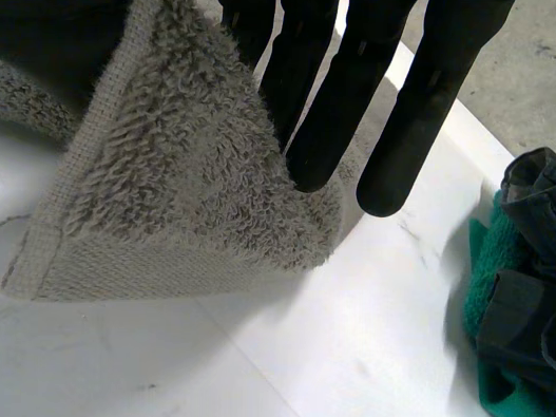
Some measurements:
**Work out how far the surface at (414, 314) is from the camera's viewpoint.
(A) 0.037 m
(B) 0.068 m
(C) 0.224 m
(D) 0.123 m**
(C)

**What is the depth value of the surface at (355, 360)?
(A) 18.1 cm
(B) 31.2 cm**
(A)

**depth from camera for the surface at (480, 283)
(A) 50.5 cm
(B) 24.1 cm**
(B)

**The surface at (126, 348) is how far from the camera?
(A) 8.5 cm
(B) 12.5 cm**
(B)

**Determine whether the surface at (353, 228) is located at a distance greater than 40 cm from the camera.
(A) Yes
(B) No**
(B)

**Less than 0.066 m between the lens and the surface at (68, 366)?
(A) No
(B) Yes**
(A)

